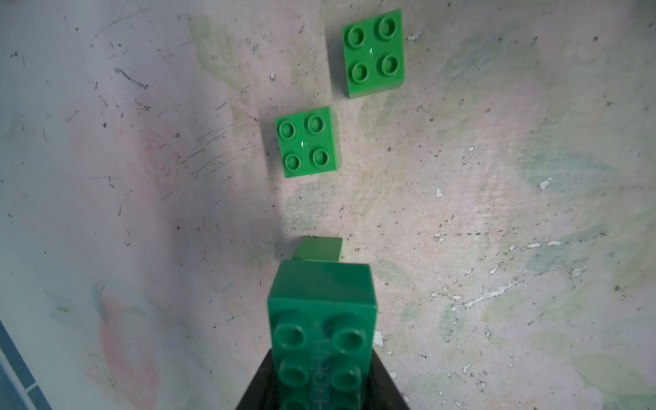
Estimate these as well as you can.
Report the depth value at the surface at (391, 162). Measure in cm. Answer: About 15.5 cm from the camera.
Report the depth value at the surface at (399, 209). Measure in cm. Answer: About 16.3 cm from the camera.
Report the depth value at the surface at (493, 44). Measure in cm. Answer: About 12.7 cm from the camera.
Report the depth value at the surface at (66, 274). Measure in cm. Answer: About 24.4 cm from the camera.
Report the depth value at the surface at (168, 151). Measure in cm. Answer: About 18.1 cm from the camera.
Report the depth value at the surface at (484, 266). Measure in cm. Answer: About 16.6 cm from the camera.
